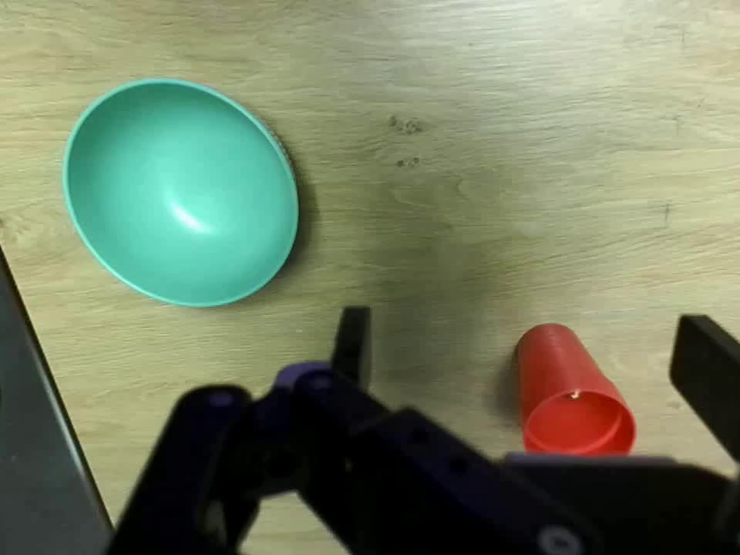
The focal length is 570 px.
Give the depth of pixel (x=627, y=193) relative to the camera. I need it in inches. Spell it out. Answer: sixteen inches
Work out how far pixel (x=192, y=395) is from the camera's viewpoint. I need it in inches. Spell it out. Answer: four inches
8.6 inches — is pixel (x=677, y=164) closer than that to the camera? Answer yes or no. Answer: no
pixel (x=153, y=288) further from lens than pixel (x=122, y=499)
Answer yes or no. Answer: no
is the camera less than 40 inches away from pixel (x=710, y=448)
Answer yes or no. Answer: yes
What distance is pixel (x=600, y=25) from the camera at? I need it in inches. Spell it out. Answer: fourteen inches
